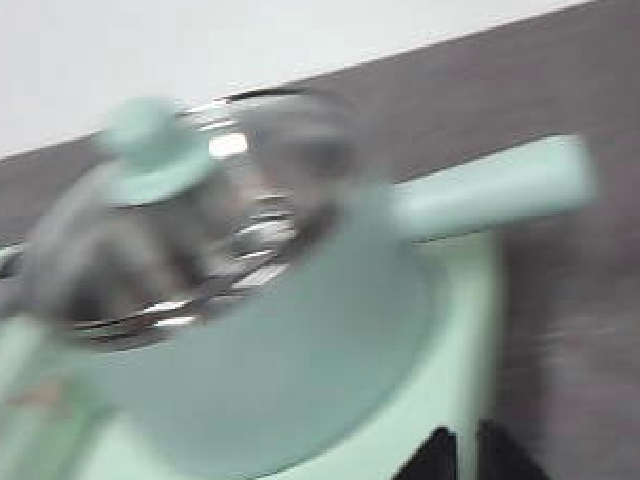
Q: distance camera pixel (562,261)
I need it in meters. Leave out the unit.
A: 0.494
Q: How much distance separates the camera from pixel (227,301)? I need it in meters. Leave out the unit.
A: 0.344
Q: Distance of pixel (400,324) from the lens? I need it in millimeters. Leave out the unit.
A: 388
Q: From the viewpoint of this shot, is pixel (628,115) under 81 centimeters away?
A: Yep.
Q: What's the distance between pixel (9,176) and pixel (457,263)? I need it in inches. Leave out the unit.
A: 24.3
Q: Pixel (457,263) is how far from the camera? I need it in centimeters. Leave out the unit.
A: 43.7
